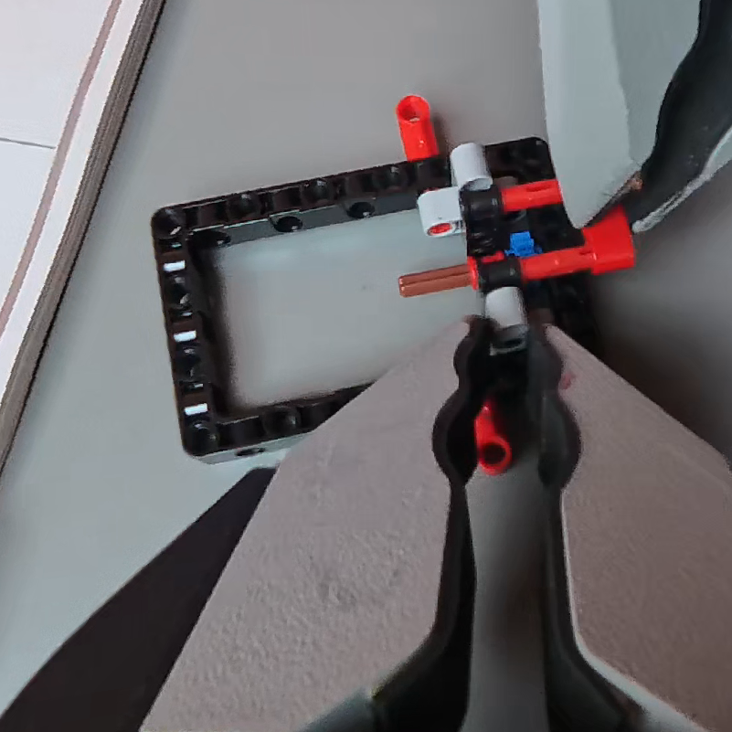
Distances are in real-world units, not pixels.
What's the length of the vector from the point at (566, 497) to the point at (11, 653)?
12 cm
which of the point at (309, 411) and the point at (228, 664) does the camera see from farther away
The point at (309, 411)
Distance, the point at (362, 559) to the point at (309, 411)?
7 cm
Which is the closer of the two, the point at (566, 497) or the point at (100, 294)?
The point at (566, 497)
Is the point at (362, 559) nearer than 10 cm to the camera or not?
Yep
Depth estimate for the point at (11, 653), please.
15 cm
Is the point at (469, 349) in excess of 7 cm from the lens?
Yep
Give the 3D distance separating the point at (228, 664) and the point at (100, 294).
12 cm
